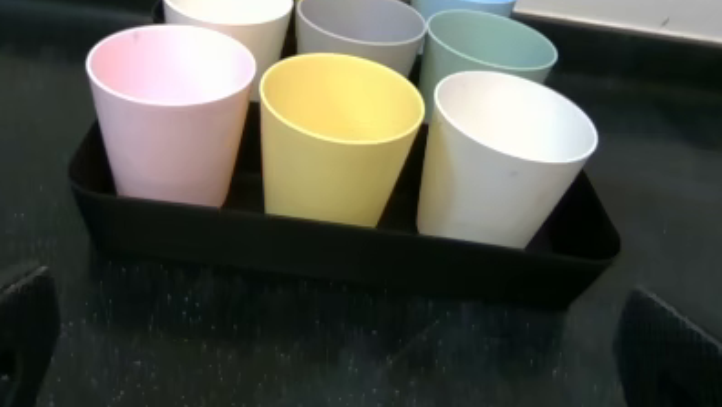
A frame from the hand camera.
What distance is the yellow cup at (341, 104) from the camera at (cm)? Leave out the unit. 32.2
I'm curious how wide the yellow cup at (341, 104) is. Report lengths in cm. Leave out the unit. 6.9
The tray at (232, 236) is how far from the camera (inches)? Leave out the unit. 11.0
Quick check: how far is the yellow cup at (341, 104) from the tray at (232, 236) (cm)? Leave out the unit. 9.4
